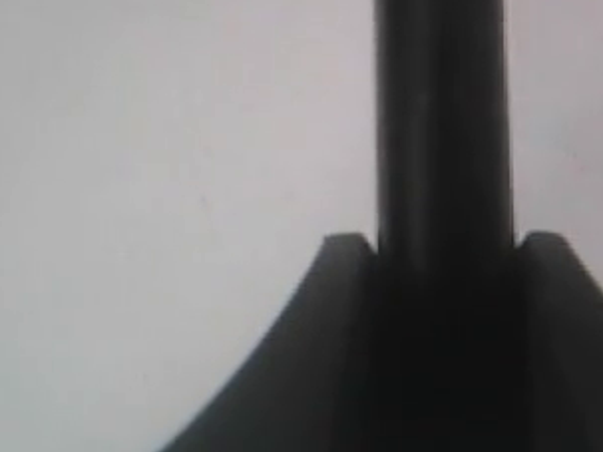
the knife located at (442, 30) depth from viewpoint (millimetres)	107
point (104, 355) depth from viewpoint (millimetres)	182
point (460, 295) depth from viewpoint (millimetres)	109
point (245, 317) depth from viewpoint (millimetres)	176
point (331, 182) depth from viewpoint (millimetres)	162
